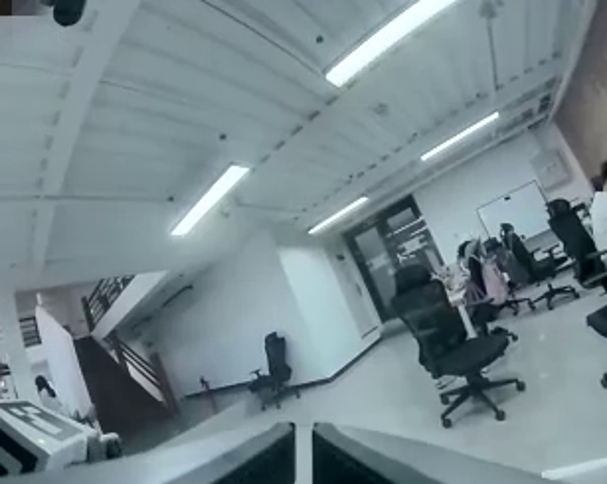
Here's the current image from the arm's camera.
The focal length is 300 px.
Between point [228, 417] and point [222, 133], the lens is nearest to point [222, 133].
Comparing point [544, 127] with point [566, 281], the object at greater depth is point [544, 127].
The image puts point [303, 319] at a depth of 437 cm.
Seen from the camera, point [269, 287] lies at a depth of 464 cm.
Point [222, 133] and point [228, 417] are 367 cm apart.
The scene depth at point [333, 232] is 511 cm.
